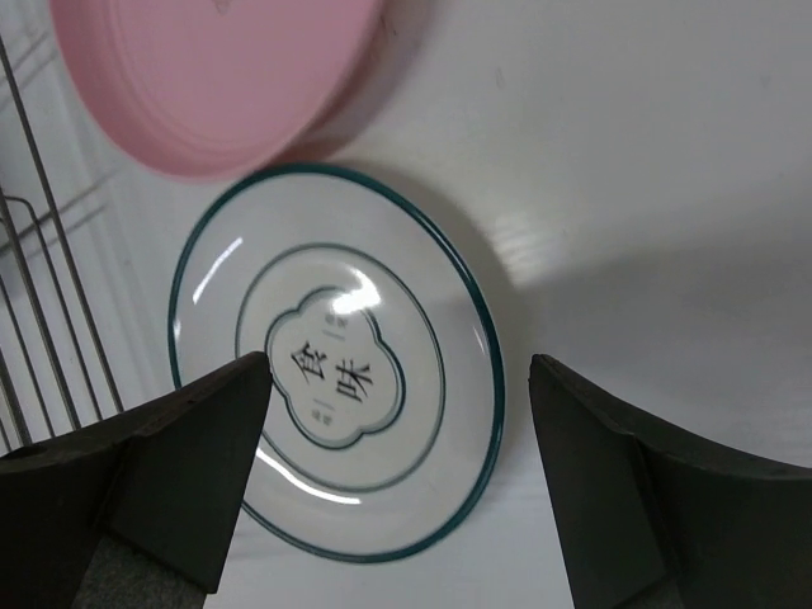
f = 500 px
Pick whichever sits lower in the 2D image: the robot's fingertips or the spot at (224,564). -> The spot at (224,564).
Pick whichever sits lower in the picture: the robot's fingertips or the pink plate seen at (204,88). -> The robot's fingertips.
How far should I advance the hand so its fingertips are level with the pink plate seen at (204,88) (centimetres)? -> 15.2 cm.
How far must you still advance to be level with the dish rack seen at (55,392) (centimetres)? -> 9.0 cm.
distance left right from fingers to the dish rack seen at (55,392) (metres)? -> Left: 0.249 m.
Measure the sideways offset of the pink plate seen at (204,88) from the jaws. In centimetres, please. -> Left: 9.9 cm.
